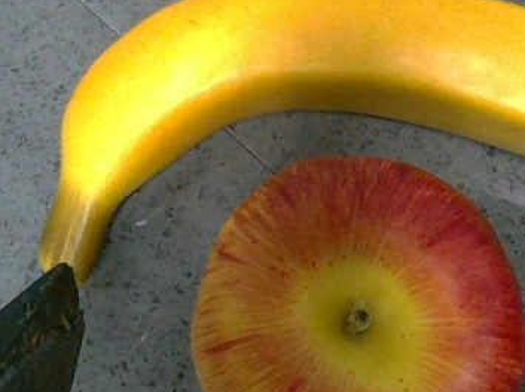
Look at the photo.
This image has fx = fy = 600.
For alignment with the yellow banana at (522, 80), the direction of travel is right.
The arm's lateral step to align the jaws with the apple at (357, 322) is 1 cm right.
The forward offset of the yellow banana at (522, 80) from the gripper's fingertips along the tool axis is 6 cm.
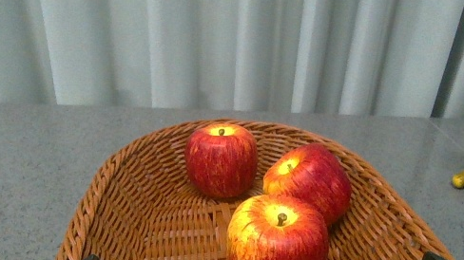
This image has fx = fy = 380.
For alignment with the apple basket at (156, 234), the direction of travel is left.
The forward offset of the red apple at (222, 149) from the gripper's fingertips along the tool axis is 23 cm.
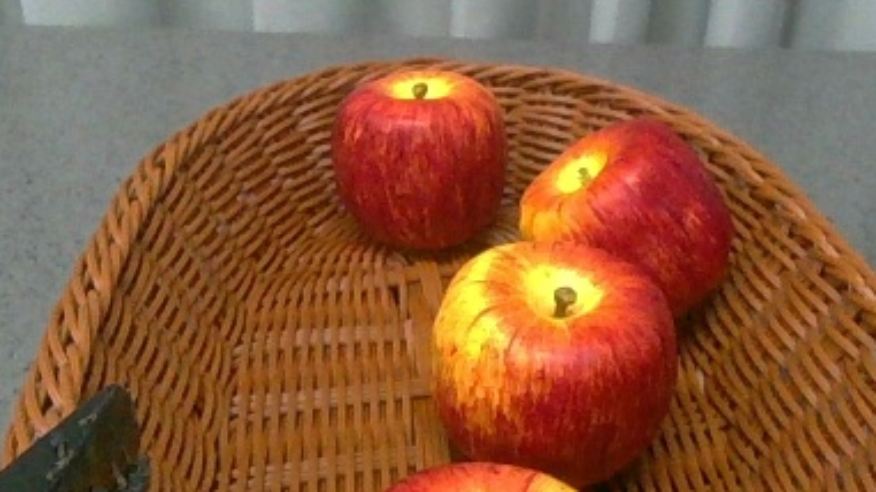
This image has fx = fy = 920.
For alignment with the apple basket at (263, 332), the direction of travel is left.
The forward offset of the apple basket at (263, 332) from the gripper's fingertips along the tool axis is 19 cm.
